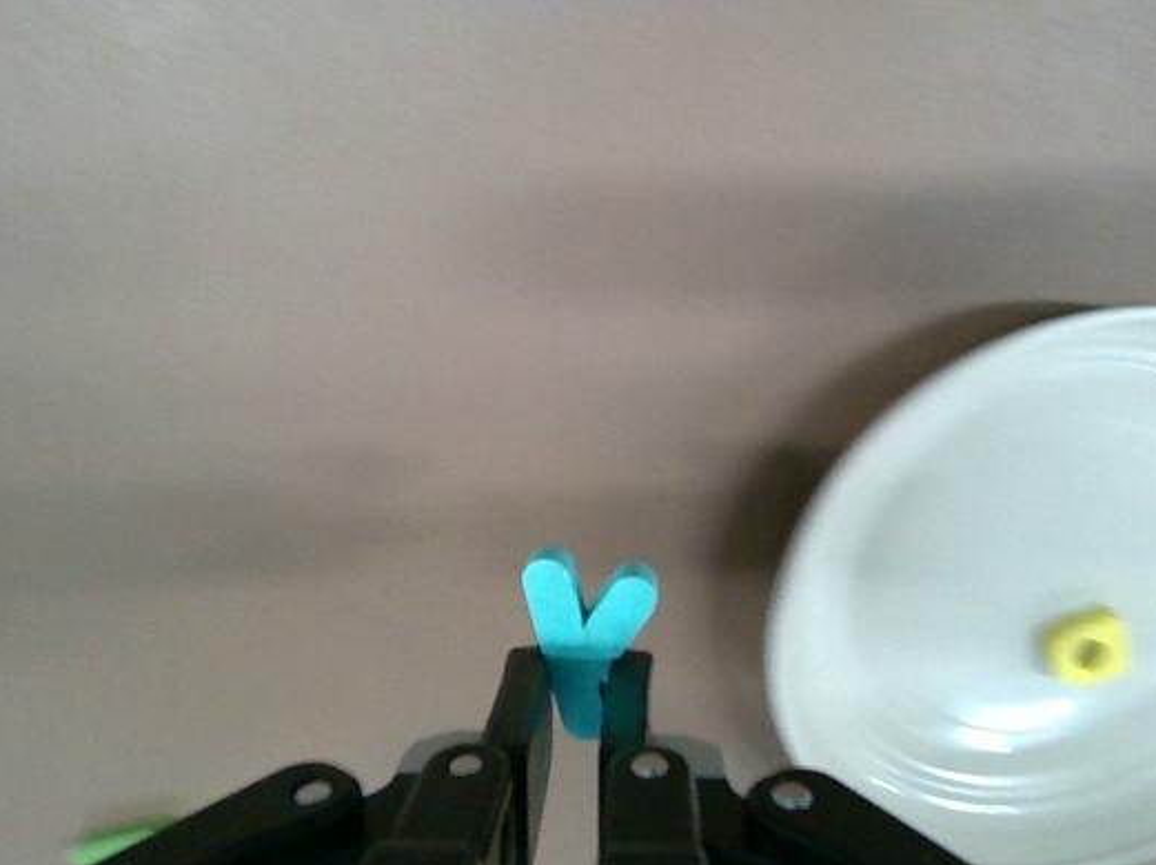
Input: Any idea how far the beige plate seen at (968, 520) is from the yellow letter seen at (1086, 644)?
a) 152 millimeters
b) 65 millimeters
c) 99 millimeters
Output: b)
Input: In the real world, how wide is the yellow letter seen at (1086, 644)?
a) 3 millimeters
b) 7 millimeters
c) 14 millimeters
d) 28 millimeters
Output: d)
